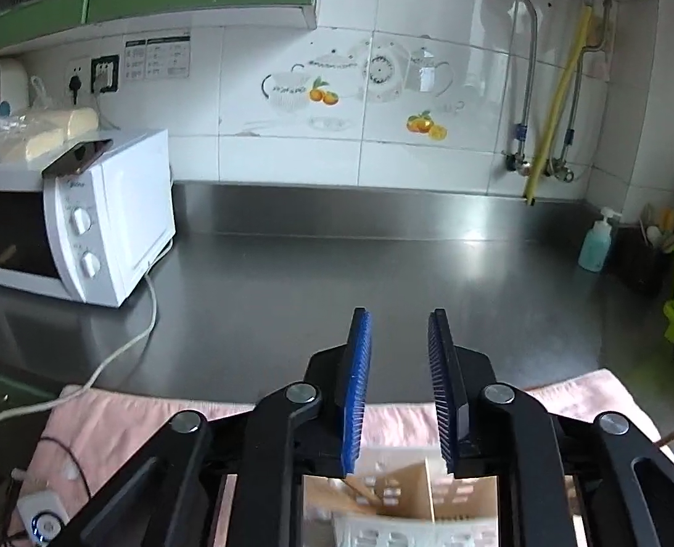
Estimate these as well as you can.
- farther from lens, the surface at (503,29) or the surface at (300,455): the surface at (503,29)
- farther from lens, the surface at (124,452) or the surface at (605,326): the surface at (605,326)
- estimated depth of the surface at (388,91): 30.2 inches
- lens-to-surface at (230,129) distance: 31.3 inches
